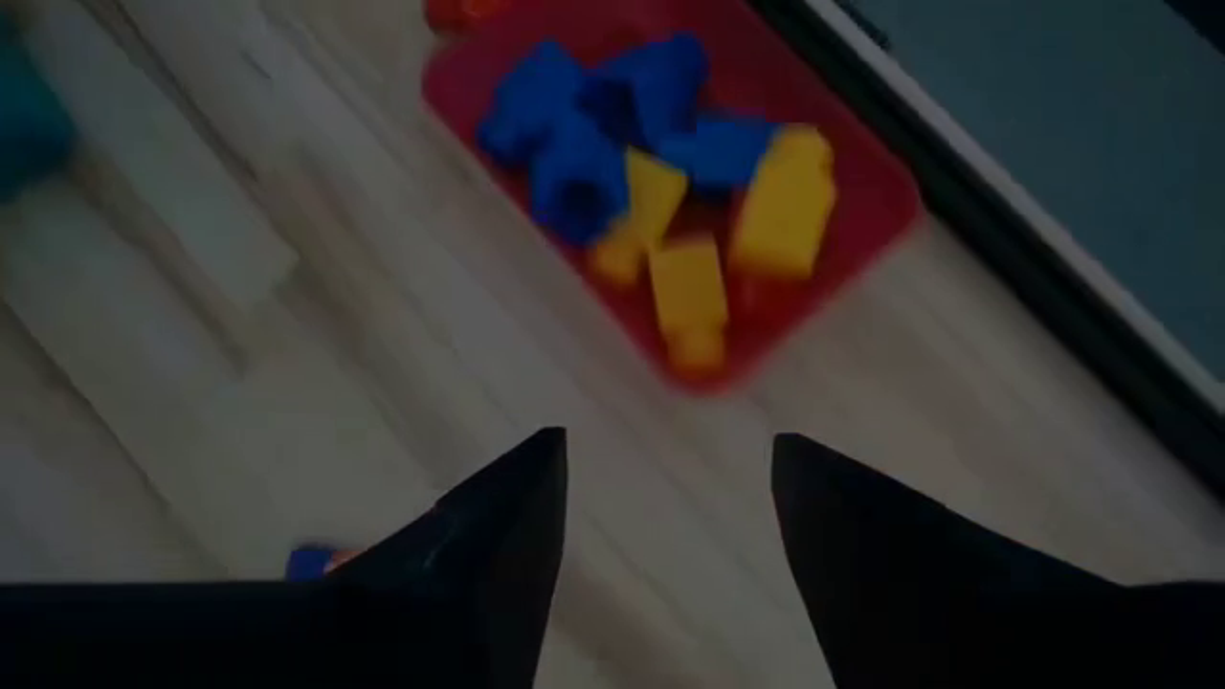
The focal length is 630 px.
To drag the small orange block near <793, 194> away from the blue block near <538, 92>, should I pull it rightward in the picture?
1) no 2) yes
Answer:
2
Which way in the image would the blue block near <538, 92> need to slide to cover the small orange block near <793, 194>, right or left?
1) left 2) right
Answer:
2
